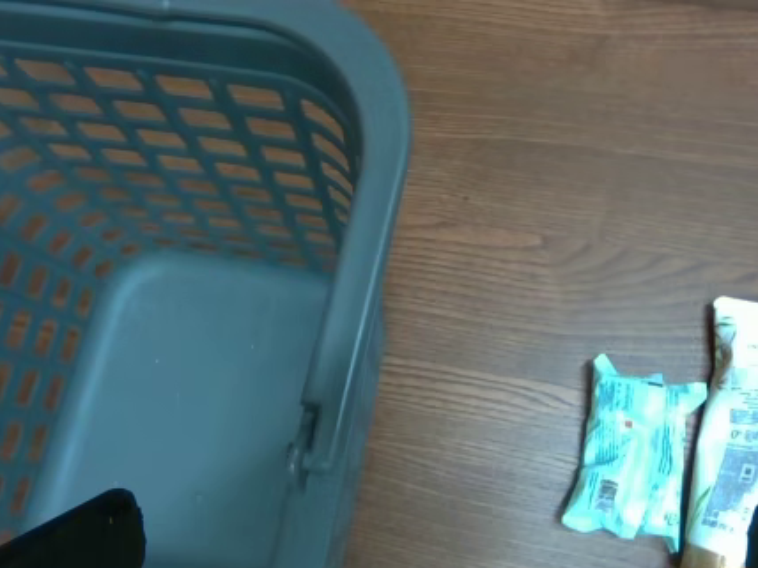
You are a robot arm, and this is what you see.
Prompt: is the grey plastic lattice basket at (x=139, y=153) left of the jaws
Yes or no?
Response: Yes

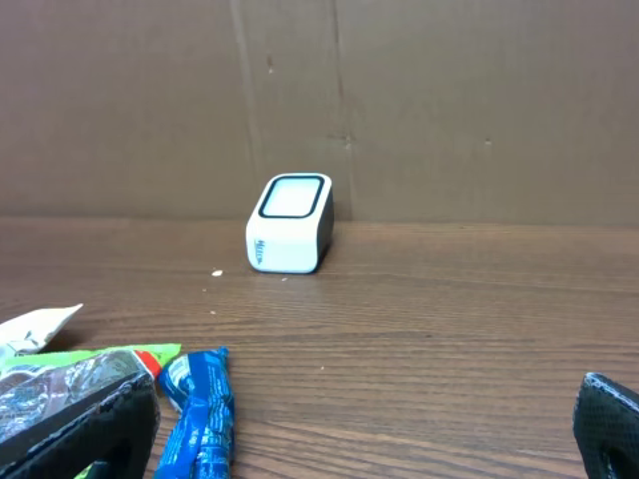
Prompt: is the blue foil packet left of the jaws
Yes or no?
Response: Yes

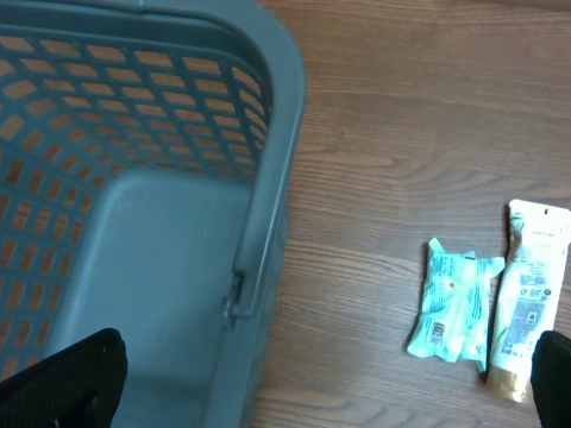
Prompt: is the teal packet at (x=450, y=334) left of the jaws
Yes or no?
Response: No

